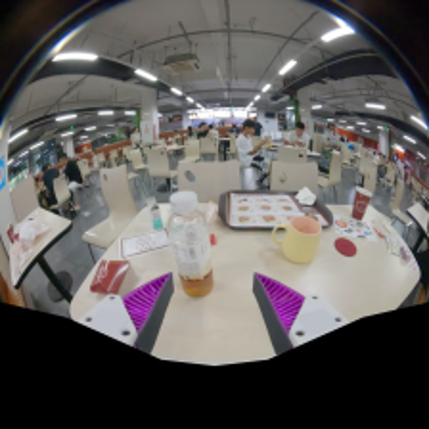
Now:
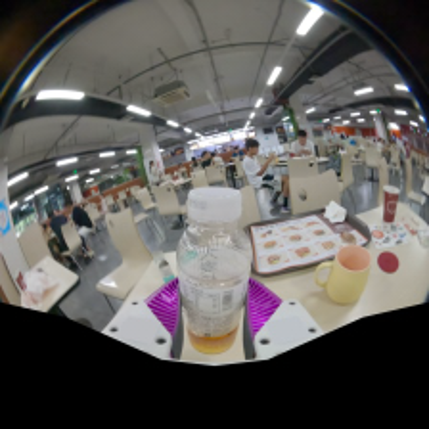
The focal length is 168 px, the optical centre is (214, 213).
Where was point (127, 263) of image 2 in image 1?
[113, 216]
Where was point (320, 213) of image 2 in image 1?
[293, 195]
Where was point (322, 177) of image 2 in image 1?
[304, 166]
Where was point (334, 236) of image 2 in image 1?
[299, 213]
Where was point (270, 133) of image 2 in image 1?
[272, 118]
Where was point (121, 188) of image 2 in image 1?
[114, 147]
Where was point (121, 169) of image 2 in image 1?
[116, 128]
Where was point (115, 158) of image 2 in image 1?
[113, 117]
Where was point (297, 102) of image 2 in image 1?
[305, 96]
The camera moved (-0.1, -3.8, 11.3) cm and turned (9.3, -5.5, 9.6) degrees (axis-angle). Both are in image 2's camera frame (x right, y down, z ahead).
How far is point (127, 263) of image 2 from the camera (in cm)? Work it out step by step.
In image 1: (113, 216)
Lens distortion: too large to triangulate
Depth ≈ 123.3 cm
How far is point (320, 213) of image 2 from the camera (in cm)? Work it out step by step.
In image 1: (293, 195)
Lens distortion: too large to triangulate
Depth ≈ 57.4 cm
